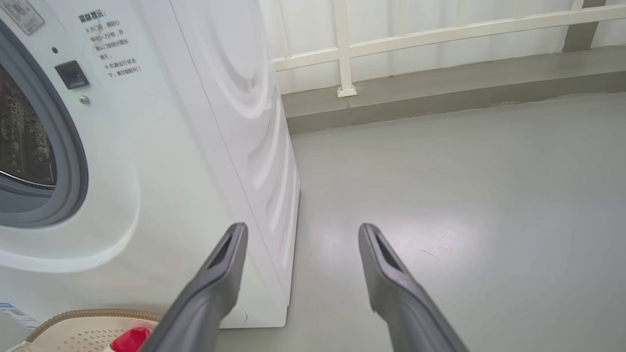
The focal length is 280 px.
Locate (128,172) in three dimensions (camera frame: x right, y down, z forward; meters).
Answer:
(-0.198, -0.004, 0.287)

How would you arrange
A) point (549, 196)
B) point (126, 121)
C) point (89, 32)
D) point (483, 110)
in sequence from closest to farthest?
point (89, 32)
point (126, 121)
point (549, 196)
point (483, 110)

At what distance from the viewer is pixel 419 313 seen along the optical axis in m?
0.068

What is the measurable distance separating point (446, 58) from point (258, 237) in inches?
42.35

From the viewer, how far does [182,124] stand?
0.239 metres

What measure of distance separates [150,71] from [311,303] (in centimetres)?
46.3

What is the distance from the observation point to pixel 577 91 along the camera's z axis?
36.41 inches

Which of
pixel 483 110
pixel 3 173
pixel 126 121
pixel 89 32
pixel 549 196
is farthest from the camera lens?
pixel 483 110

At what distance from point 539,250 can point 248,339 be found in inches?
21.85

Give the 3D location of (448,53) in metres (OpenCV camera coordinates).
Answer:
(0.508, -0.463, 1.106)

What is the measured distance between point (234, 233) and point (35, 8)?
26.5cm

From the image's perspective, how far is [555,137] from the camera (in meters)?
0.779

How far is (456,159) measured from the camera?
0.779 meters

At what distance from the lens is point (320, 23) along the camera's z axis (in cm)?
97.9

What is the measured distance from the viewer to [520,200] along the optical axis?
635mm

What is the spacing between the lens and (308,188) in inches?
31.09

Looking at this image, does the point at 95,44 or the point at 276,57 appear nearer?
the point at 95,44

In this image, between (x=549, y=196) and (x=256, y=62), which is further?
(x=549, y=196)

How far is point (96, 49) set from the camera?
0.662 feet

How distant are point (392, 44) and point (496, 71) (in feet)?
1.249

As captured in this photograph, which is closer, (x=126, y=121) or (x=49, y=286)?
(x=126, y=121)

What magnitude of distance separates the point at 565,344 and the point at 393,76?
0.976 metres

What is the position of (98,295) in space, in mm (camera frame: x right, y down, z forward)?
(-351, 195, 425)
